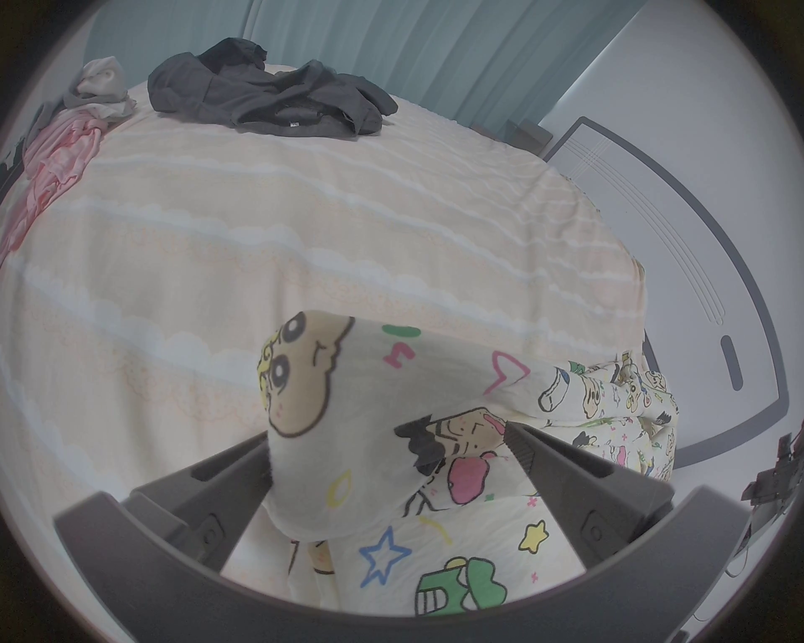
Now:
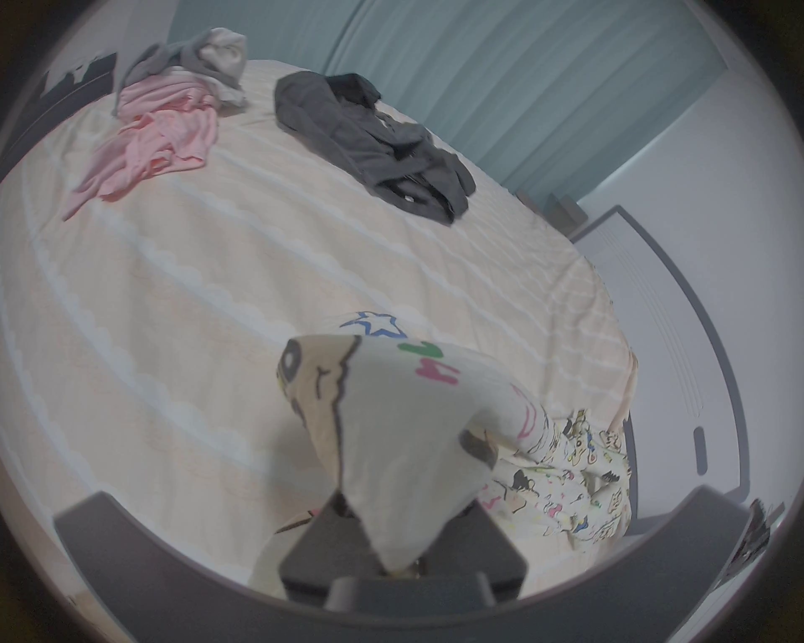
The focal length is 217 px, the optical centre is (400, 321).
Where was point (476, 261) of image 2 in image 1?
[396, 168]
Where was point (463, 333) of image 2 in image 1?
[360, 244]
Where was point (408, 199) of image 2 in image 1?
[293, 125]
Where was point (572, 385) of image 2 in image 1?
[572, 304]
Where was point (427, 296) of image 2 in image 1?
[294, 207]
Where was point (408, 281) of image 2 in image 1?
[263, 197]
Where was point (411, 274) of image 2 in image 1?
[272, 189]
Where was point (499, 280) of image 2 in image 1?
[436, 186]
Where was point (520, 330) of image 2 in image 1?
[477, 238]
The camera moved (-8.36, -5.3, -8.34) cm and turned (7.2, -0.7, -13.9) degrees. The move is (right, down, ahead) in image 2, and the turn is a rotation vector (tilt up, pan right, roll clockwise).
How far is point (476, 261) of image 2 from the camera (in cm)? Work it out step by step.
Same point in image 1: (396, 168)
Lens distortion: too large to triangulate
Depth ≈ 33.6 cm
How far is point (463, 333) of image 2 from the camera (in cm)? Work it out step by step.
Same point in image 1: (360, 244)
Lens distortion: small
Without the rotation = (360, 244) rotated by (-7.2, 0.7, 13.9) degrees = (380, 267)
Disparity in x = 380 - 463 = -83 px
Pixels from centre = 380 - 400 = -20 px
Depth = (focal length * move right - pixels from centre * move ahead) / disparity = (217 * (-8.36) - (-20) * (-8.34)) / (-83) = (-1814.12 - 166.8) / (-83) = -1980.92 / (-83) = 23.9 cm
